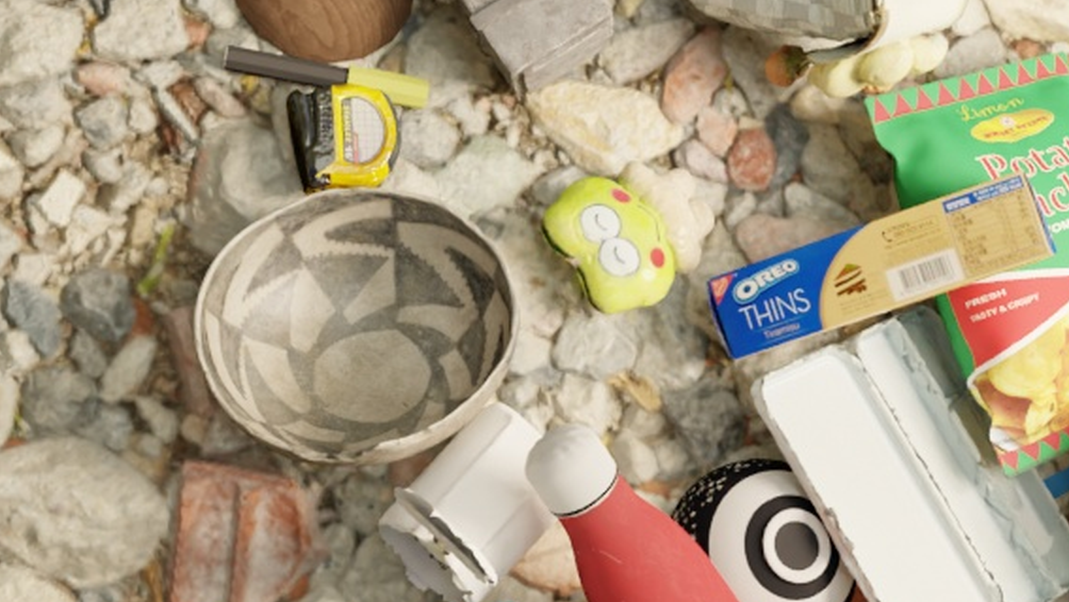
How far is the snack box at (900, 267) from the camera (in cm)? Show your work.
Opposite edges: (715, 322), (1039, 209)
Physical size: about 21.0 cm
Size in pixels = sqrt((1039 - 715)^2 + (322 - 209)^2) = 343 px
Focal length: about 1730 px
Depth = focal length * physical size / size in pixels = 1730 * 21.0 / 343 = 105.9 cm
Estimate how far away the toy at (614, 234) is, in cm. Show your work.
Opposite edges: (541, 226), (708, 226)
Physical size: about 10.4 cm
Size in pixels = 708 - 541 = 167 px
Depth = focal length * physical size / size in pixels = 1730 * 10.4 / 167 = 107.7 cm
